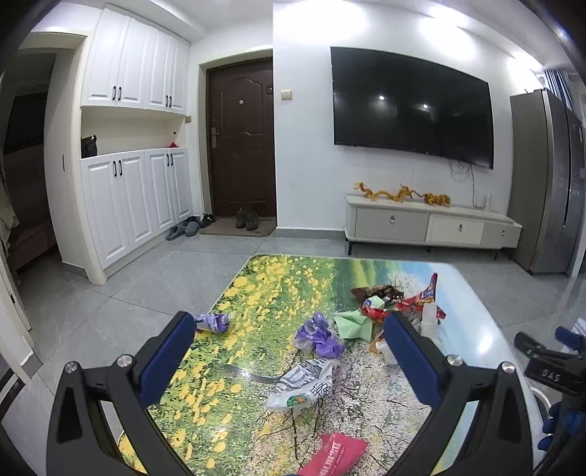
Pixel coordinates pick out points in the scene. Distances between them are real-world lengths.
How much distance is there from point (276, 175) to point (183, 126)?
4.651 ft

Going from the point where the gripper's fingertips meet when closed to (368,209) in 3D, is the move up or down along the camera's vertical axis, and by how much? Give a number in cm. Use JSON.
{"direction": "up", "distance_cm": 30.0}

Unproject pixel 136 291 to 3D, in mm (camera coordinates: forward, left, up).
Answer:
(1241, 1035, -299)

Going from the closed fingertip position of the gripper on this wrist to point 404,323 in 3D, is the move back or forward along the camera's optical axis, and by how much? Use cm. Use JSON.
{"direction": "back", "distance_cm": 3.9}

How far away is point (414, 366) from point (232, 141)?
2742mm

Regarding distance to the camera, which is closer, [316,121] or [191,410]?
[191,410]

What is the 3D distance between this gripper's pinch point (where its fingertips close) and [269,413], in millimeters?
190

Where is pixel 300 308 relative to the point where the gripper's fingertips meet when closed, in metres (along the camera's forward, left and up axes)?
(0.282, -0.020, -0.082)

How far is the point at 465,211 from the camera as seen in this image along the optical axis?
1461 millimetres

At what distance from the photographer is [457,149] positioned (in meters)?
1.396

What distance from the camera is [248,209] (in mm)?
2645

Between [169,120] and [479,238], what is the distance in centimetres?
342.9

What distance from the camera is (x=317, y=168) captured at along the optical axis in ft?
5.833

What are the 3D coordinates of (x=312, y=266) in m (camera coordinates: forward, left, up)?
(0.564, -0.056, -0.049)

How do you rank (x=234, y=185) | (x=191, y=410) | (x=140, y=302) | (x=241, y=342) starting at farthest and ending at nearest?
(x=234, y=185), (x=140, y=302), (x=241, y=342), (x=191, y=410)

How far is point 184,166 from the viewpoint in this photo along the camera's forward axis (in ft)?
7.428

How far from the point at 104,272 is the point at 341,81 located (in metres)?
2.365

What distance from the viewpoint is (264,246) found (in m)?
1.891

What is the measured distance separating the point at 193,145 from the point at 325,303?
251.0 cm

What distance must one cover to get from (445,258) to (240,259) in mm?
1694

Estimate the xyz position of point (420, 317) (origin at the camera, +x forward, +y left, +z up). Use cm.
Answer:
(30.9, -21.2, -11.4)

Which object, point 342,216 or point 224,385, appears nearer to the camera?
point 224,385

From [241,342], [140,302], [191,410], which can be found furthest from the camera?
[140,302]

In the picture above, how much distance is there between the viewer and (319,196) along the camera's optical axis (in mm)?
1869

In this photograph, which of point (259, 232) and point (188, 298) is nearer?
point (188, 298)

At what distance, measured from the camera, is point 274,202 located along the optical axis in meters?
2.538

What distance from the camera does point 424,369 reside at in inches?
2.53
